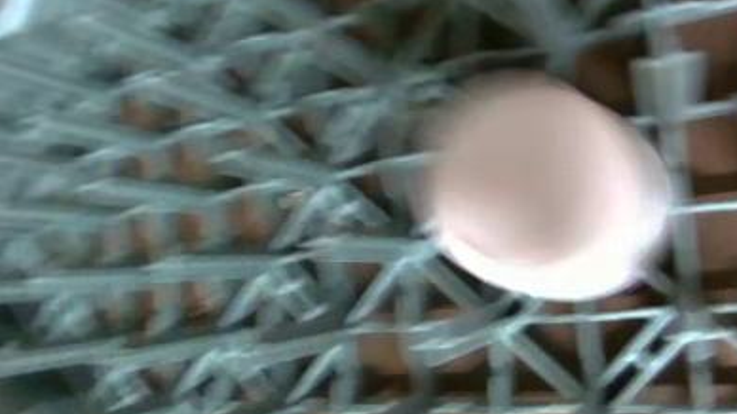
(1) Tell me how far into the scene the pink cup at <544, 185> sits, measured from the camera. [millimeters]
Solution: 168
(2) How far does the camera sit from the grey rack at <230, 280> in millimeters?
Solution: 330
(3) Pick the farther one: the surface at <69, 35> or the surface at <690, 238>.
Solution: surface at <69, 35>
